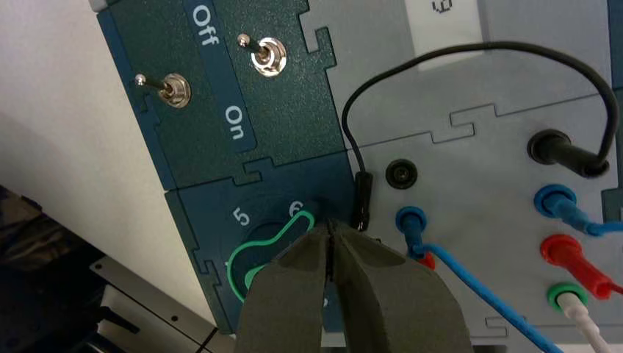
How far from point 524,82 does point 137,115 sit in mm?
186

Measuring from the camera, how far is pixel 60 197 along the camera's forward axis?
1.095 feet

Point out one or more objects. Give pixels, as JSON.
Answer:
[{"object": "black wire", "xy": [470, 48]}]

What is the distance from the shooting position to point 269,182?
0.160 metres

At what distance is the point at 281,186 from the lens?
0.521 ft

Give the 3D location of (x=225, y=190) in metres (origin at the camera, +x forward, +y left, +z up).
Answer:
(0.168, 0.045, -0.008)

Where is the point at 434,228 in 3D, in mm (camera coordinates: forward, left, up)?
(143, -57, -25)

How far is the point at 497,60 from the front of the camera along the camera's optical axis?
120 millimetres

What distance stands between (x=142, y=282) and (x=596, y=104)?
1.825 feet

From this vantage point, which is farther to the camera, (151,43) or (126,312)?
(126,312)

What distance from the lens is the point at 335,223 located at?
0.131 meters

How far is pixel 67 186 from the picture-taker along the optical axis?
1.071ft

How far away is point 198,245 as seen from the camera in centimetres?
18.4

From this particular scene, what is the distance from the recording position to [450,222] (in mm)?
140

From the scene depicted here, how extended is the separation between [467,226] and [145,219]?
0.950ft

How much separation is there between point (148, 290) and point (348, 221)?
1.472ft

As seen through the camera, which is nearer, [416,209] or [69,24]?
[416,209]

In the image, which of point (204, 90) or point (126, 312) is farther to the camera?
point (126, 312)
